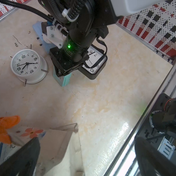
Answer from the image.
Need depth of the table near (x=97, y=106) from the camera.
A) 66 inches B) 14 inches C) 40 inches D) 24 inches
B
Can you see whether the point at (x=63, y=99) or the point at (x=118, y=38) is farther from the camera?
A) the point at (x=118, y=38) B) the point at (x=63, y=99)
A
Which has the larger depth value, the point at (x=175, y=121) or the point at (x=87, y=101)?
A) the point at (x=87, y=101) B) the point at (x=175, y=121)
A
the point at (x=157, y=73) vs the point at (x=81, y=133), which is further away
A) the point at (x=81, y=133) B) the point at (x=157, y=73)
B
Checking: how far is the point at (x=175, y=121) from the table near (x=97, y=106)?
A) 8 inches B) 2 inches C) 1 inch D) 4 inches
A
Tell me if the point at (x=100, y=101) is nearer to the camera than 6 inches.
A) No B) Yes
A
